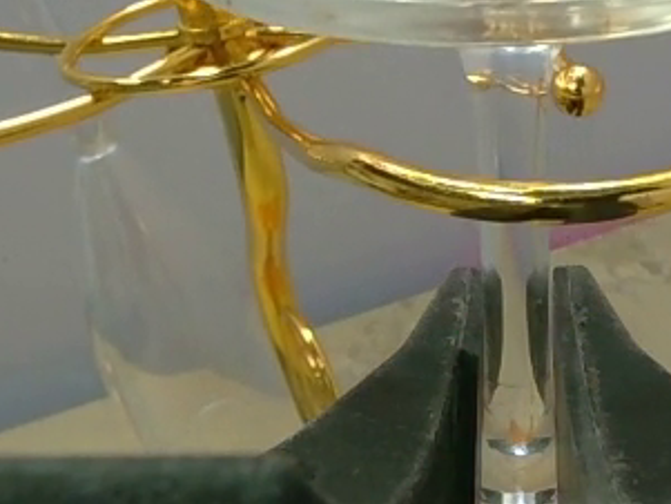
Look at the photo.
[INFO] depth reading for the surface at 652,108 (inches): 26
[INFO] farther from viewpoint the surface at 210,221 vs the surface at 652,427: surface at 210,221
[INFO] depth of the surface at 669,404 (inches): 3
